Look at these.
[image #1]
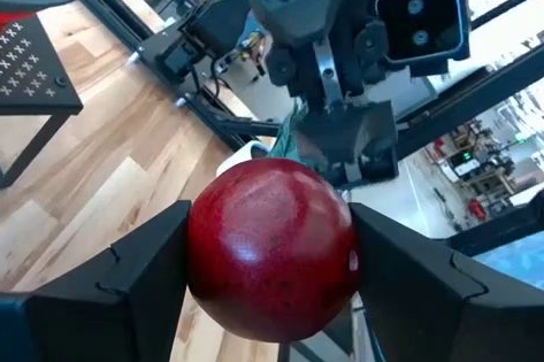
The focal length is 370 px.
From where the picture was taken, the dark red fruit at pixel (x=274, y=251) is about 3.3 inches away.
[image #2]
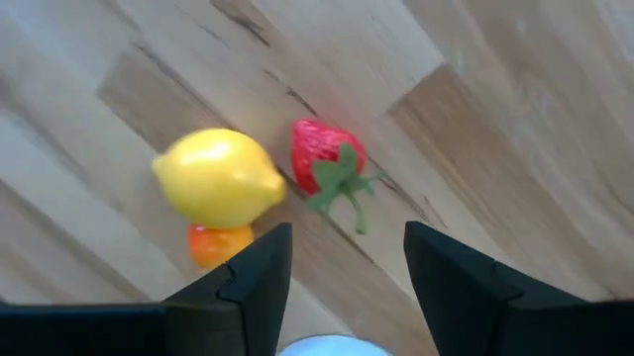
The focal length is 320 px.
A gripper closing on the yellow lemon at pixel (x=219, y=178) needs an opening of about 1.8 inches.
